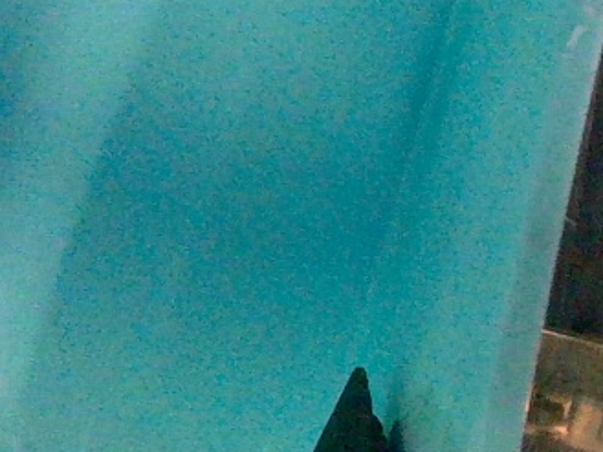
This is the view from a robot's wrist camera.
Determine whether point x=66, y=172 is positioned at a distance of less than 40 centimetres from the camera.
yes
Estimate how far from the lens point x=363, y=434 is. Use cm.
Estimated at 8 centimetres.
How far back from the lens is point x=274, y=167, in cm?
I'd say 17 centimetres.
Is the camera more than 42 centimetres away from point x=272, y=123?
no
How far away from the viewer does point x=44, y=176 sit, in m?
Around 0.17 metres.
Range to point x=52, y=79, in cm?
Somewhere near 18 centimetres.
